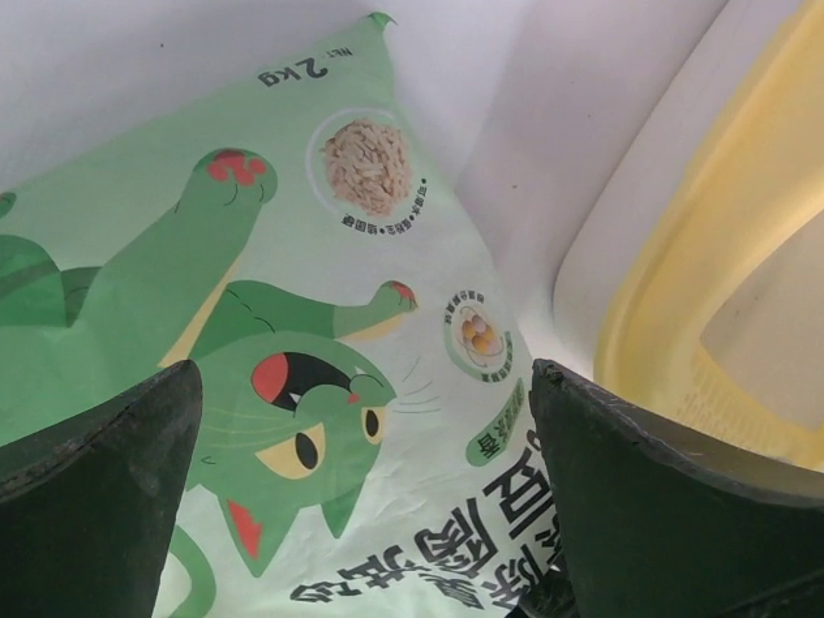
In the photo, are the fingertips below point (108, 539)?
No.
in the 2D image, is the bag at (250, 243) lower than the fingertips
No.
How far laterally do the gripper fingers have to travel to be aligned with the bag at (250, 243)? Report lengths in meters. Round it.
Should be 0.04 meters to the left.
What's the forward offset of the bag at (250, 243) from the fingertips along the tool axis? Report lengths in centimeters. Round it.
Roughly 7 centimeters ahead of the tips.
